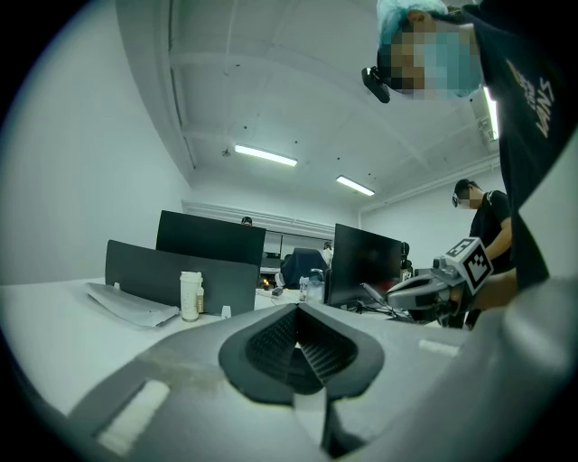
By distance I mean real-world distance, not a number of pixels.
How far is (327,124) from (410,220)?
2.916m

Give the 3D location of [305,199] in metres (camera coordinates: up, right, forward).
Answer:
(0.922, 0.404, 3.768)

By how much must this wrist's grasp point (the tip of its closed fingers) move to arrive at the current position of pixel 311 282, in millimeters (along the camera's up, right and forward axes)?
(-173, 80, 475)

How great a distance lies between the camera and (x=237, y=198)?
3211 millimetres

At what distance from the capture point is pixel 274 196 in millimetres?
3508

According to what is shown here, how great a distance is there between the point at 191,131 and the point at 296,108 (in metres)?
2.119

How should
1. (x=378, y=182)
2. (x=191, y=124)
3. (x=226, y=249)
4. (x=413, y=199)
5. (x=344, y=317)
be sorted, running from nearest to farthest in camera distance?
(x=344, y=317) → (x=226, y=249) → (x=191, y=124) → (x=413, y=199) → (x=378, y=182)

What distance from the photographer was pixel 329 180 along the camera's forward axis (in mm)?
3518

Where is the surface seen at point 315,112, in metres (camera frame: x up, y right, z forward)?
(2.000, 0.402, 1.812)

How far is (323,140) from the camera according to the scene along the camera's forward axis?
236.2 cm

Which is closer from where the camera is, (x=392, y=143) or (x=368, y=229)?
(x=392, y=143)

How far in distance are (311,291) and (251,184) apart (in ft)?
11.101

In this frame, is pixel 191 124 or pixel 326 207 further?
pixel 326 207

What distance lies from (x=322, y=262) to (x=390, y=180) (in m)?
3.398

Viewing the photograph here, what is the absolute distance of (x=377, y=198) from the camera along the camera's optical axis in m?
3.673

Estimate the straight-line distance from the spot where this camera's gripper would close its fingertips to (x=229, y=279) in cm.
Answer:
53.4

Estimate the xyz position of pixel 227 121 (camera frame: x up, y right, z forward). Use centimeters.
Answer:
(210.8, -121.4, 201.3)

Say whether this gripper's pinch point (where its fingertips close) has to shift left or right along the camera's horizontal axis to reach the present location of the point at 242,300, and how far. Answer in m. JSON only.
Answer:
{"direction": "left", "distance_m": 0.224}

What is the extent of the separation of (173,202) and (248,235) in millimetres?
2623

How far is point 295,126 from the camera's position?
7.007ft

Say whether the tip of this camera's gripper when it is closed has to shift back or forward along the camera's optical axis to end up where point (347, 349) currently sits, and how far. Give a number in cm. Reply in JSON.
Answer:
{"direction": "back", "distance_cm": 5.6}

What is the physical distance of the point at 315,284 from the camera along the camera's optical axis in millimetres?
573

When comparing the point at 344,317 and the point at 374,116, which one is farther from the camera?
the point at 374,116

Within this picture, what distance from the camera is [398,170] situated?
270.7 centimetres

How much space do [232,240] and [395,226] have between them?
389.4cm

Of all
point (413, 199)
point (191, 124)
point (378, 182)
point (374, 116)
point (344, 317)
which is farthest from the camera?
point (378, 182)

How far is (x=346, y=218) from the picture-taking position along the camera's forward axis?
4066mm
